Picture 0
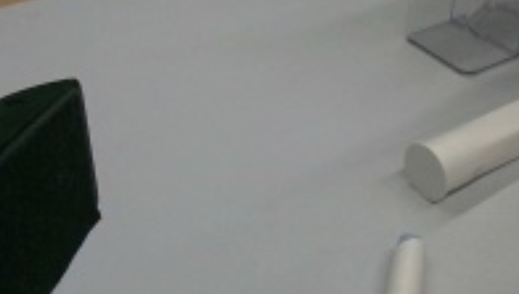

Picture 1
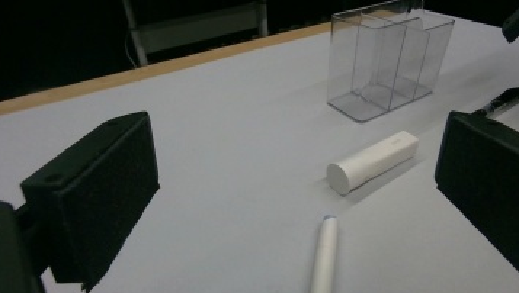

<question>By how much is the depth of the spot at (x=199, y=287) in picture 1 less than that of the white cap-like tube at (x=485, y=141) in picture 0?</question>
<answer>0.050 metres.</answer>
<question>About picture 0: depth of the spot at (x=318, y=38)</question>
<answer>About 0.380 metres.</answer>
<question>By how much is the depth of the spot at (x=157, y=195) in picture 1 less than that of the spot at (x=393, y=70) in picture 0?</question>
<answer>0.070 metres.</answer>
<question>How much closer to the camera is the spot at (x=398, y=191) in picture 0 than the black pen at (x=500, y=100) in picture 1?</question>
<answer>0.074 metres.</answer>
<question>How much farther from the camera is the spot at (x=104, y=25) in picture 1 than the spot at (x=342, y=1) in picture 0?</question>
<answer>1.233 metres.</answer>
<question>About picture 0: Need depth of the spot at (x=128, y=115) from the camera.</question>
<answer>About 0.326 metres.</answer>
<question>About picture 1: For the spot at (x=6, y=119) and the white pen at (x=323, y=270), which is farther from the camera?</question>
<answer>The spot at (x=6, y=119).</answer>
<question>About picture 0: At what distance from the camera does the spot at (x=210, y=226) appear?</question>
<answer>About 0.255 metres.</answer>
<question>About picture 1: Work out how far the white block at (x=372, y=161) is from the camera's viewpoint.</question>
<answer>About 0.256 metres.</answer>
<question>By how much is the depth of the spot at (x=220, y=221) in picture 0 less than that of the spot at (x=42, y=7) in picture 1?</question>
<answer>1.323 metres.</answer>
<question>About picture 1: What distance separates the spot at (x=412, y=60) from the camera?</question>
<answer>About 0.320 metres.</answer>
